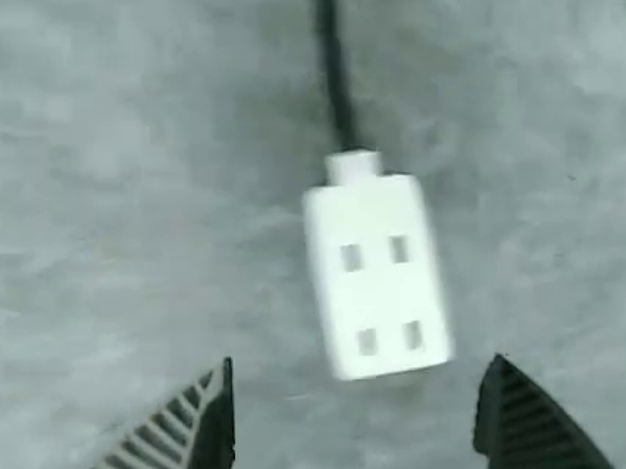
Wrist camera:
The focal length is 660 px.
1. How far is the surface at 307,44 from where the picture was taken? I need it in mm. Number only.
177
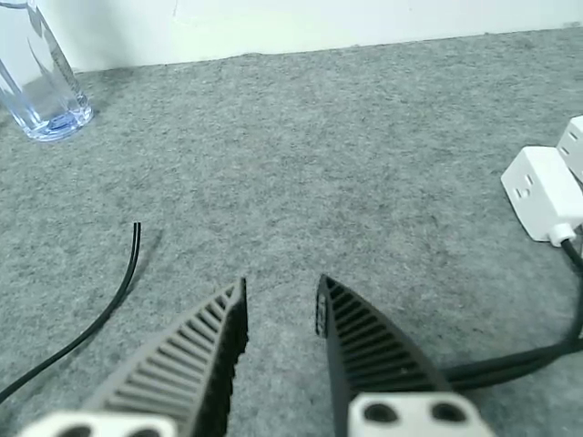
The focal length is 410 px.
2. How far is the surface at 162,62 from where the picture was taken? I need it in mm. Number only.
436
